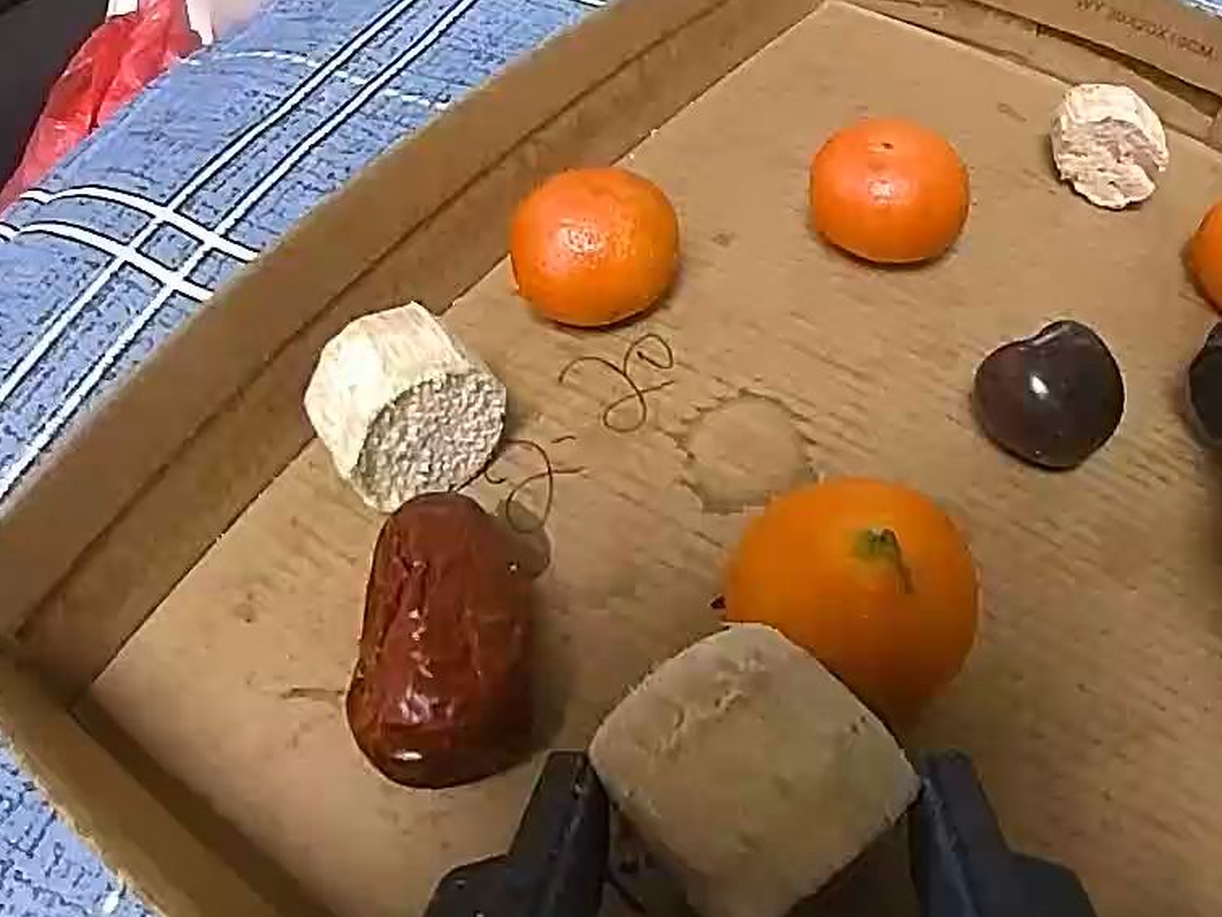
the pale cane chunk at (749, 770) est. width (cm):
3
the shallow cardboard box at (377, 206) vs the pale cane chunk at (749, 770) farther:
shallow cardboard box
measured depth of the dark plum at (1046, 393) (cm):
17
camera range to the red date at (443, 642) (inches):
5
